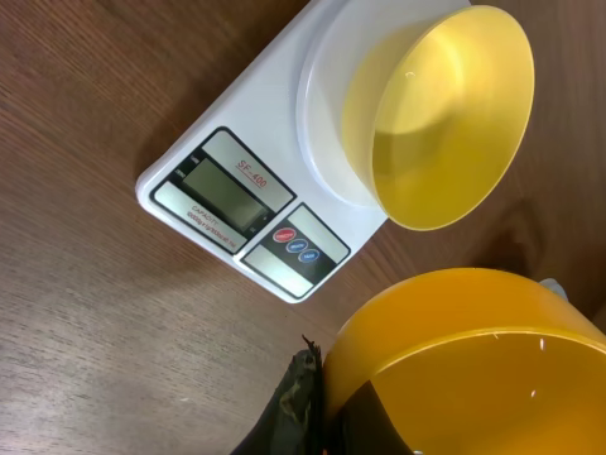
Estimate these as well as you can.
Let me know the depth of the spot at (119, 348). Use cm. 27.3 centimetres
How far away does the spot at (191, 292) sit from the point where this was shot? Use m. 0.282 metres
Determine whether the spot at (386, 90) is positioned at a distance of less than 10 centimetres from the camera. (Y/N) N
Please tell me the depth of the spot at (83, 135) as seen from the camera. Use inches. 8.2 inches
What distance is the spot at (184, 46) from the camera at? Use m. 0.212 metres
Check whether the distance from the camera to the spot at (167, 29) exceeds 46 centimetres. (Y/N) N
